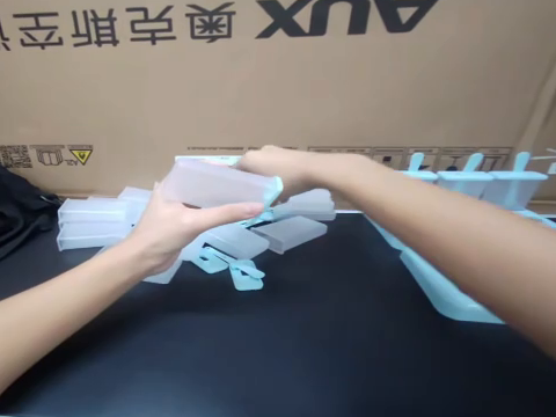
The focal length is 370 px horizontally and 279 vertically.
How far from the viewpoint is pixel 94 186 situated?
512mm

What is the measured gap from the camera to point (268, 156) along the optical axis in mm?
369

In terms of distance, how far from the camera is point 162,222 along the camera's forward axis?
28.3cm

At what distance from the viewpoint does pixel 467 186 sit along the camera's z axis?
0.541m

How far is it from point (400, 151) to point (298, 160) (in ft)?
0.775

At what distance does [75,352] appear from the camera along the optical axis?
256 mm

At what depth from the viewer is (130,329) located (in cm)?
28.7

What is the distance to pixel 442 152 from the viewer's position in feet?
1.779

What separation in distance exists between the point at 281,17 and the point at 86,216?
39.1 centimetres

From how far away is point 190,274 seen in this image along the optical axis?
0.374 meters

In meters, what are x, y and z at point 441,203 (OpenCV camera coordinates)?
(0.102, -0.004, 0.269)

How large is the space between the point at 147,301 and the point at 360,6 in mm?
469

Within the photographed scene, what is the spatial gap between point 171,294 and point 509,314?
24.9cm

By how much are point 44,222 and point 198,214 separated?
0.306 meters

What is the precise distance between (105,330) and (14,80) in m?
0.446

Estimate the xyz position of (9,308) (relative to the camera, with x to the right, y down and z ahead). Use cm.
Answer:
(-17.7, 8.9, 21.4)

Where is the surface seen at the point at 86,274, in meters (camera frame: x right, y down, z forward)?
(-0.141, 0.066, 0.251)

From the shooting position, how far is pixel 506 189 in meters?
0.548
